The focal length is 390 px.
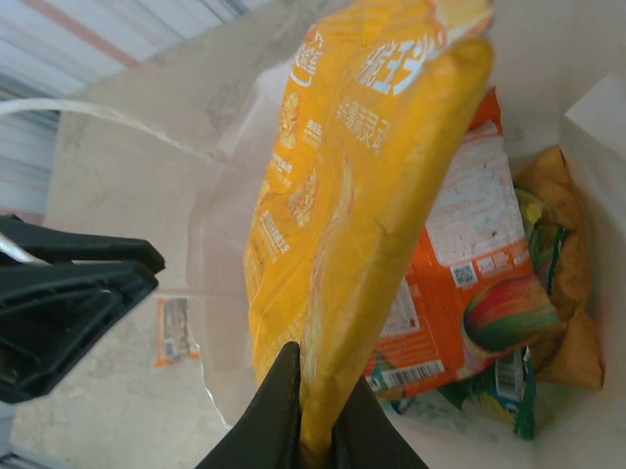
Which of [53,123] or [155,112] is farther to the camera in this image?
[53,123]

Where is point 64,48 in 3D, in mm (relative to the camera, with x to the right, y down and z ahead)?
(-443, -331, 687)

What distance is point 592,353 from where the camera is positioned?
0.726 ft

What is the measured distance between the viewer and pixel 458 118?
0.062m

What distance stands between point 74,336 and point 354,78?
145mm

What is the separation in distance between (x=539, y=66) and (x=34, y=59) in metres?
0.837

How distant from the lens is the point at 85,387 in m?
0.629

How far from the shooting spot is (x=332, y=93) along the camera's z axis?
0.115 metres

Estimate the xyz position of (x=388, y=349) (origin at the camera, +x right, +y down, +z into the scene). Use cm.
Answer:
(4.7, 7.0, 23.0)

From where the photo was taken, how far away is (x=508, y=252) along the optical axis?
0.211 m

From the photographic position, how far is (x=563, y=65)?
355 millimetres

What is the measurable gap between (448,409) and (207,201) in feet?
0.697

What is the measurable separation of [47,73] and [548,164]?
891mm

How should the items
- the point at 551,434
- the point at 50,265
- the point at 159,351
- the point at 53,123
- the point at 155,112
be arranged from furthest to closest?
the point at 53,123
the point at 155,112
the point at 159,351
the point at 551,434
the point at 50,265

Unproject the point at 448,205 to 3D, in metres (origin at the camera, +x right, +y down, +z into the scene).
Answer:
(0.077, -0.015, 0.214)

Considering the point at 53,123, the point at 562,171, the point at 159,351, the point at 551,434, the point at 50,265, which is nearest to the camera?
the point at 50,265

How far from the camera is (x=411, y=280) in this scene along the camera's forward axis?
223 millimetres

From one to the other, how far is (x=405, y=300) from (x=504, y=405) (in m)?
0.106

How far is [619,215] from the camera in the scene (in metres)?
0.204

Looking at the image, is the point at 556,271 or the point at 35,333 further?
the point at 556,271

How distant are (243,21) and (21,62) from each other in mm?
467

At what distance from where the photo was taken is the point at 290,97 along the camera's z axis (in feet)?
0.448

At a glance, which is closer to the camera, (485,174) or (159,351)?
(485,174)
